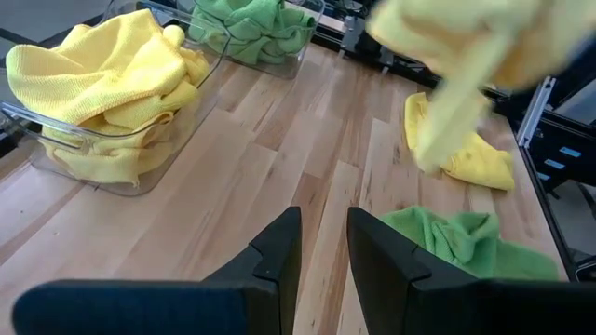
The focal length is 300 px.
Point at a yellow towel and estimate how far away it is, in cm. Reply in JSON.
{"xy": [110, 83], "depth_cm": 29.6}
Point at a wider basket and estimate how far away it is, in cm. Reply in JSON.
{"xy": [25, 122], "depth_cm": 28.6}
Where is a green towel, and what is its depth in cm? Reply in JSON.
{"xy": [460, 238], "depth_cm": 37.3}
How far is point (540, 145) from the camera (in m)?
0.728
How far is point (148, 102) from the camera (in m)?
0.285
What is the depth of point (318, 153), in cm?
46.7
